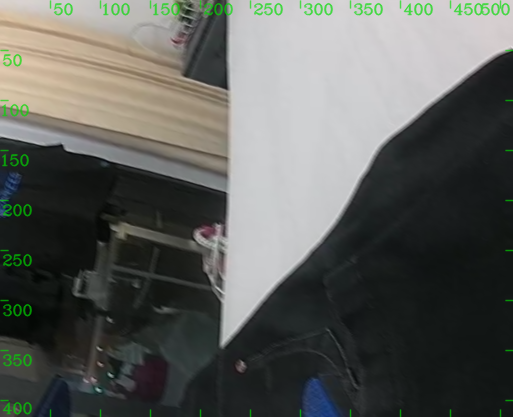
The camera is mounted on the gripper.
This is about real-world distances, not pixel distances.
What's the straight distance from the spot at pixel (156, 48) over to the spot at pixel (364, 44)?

about 2.05 metres

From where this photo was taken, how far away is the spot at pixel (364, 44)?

about 0.34 metres

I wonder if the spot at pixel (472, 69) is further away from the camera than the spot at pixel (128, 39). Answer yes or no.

no

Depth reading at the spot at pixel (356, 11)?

about 0.36 metres

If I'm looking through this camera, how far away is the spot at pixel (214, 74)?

about 1.89 metres

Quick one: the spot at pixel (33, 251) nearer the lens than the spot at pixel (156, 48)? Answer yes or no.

yes

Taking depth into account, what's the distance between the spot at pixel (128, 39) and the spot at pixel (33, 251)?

about 1.34 metres

